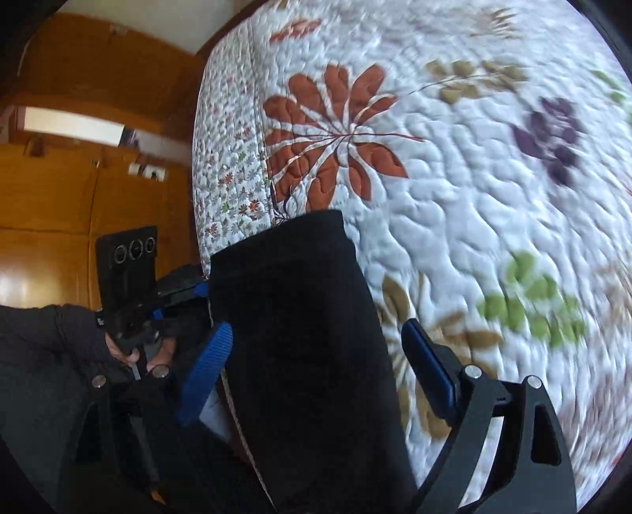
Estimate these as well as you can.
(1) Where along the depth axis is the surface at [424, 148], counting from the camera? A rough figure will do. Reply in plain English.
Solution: It's about 6 inches away.
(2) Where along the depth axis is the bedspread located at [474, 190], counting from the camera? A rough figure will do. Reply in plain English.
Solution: It's about 5 inches away.
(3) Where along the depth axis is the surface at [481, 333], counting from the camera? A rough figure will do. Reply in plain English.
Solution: It's about 5 inches away.
